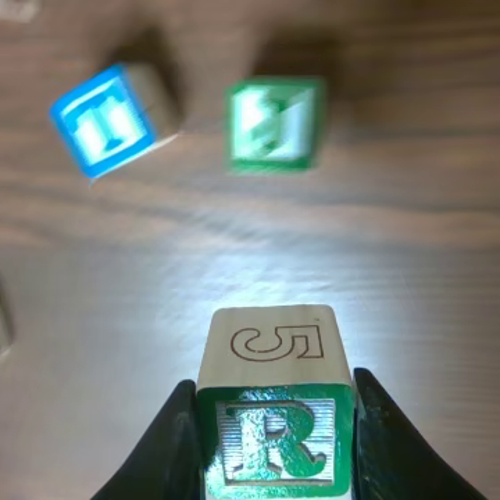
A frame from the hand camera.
Q: From the camera's view, does the green-faced block at (274, 125) sit to the right or to the left of the blue-faced block at (106, 124)?
A: Right.
Q: Would the green-faced block at (274, 125) be narrow enough for fingers opened to 6.4 cm? True or false?
A: True.
